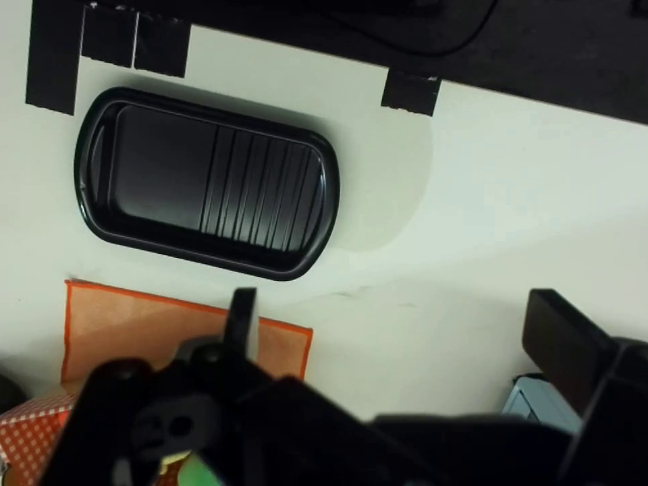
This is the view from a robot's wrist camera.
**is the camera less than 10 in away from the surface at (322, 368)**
no

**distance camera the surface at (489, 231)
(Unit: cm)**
about 51.0 cm

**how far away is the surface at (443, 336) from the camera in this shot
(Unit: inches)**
about 21.5 in

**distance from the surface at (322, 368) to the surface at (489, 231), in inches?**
about 9.2 in

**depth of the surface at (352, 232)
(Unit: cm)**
about 51.2 cm

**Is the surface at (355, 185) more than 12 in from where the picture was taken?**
yes

